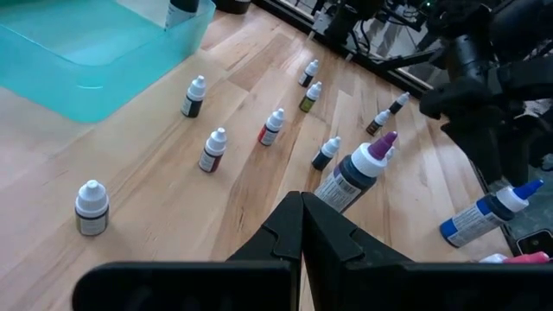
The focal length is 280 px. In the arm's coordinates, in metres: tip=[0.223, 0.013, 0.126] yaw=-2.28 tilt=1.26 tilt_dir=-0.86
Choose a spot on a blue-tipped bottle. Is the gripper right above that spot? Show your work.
Blue-tipped bottle: at (494, 210)
Going straight down, the gripper lands: below the picture
Gap right in the picture ≈ 0.277 m
Gap up in the picture ≈ 0.131 m
Picture right, in the arm's axes = (cos(yaw), sin(yaw)) = (cos(-2.28), sin(-2.28)) = (-0.651, -0.759)
Picture up, in the arm's axes = (-sin(yaw), cos(yaw)) = (0.759, -0.651)
Move = gap right × picture right + gap up × picture up = 0.277 × (-0.651, -0.759) + 0.131 × (0.759, -0.651) = (-0.081, -0.296) m
New position = tip + move = (0.223, 0.013) + (-0.081, -0.296) = (0.142, -0.283) m
Length of the move = √((-0.081)² + (-0.296)²) = 0.307 m
Lined up (within 0.02 m)? 0.307 ≥ 0.02, so no
